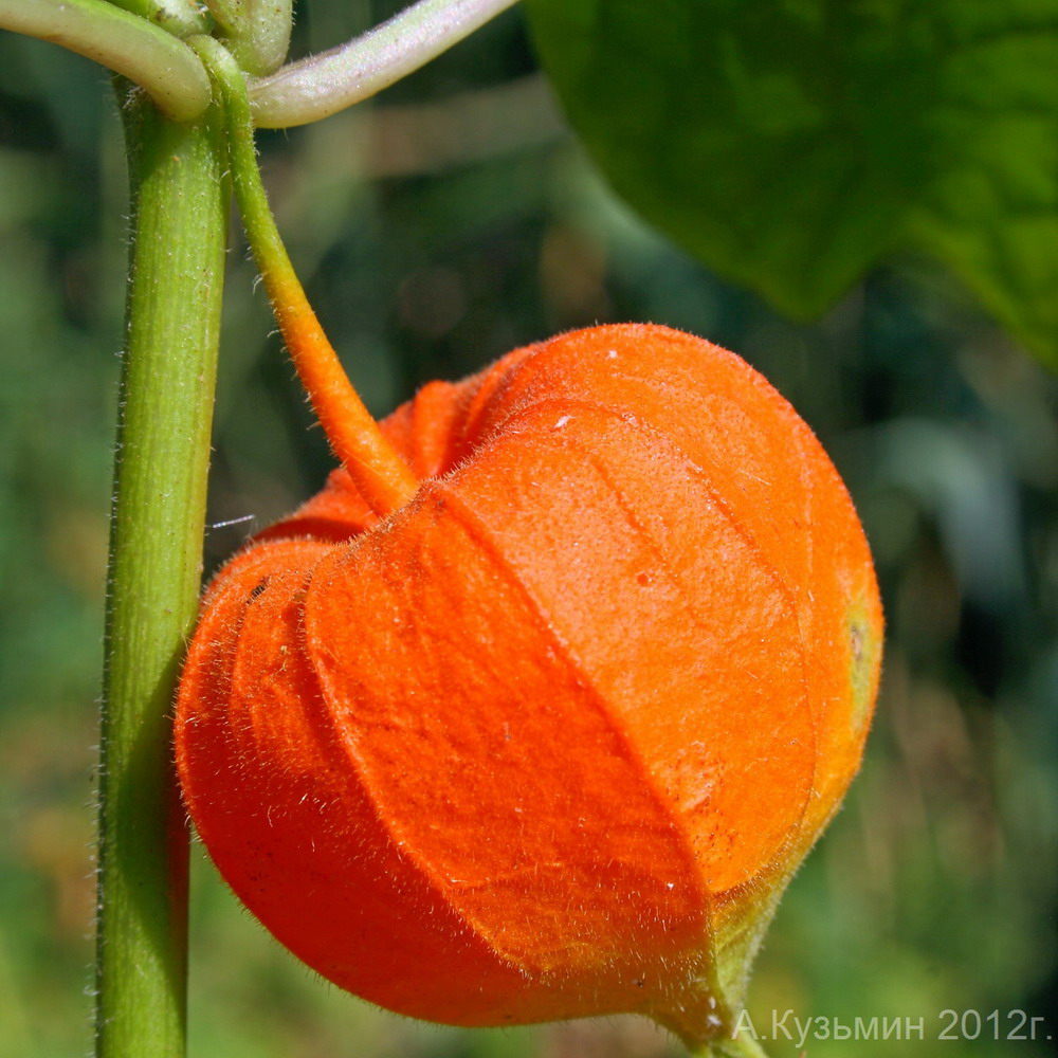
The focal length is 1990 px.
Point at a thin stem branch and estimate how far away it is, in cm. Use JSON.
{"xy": [296, 308], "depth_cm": 12.5}
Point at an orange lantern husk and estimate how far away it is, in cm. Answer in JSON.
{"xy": [541, 690], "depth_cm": 11.4}
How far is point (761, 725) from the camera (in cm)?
11.9
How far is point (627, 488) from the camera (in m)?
0.117
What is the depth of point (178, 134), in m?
0.121
